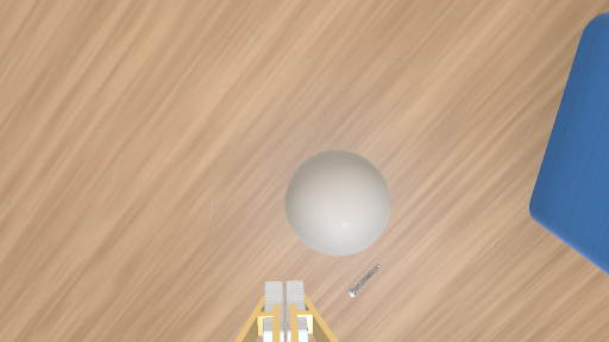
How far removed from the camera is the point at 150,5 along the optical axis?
0.735ft

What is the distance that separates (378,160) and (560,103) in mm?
109

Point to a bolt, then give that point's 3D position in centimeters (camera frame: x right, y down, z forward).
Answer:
[363, 282], at (3.7, 7.1, 28.2)

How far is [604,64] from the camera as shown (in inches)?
8.91

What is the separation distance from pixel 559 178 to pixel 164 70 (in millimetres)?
230

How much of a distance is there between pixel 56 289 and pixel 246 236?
128 mm

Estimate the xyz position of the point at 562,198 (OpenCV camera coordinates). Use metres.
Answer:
(0.143, 0.015, 0.248)

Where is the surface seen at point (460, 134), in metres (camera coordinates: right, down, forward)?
(0.092, -0.021, 0.259)

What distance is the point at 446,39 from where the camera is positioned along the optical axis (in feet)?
0.79

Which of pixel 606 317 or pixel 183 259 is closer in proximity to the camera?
pixel 183 259

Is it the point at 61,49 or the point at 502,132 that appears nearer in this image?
the point at 61,49

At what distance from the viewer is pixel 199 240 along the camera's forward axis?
269 millimetres

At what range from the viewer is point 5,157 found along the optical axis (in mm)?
244

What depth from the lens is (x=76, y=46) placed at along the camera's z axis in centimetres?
22.8

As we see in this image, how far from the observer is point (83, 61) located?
230 millimetres

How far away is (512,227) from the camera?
281 mm

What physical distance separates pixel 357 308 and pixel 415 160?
0.11 meters

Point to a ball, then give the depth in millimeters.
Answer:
(337, 202), 208 millimeters
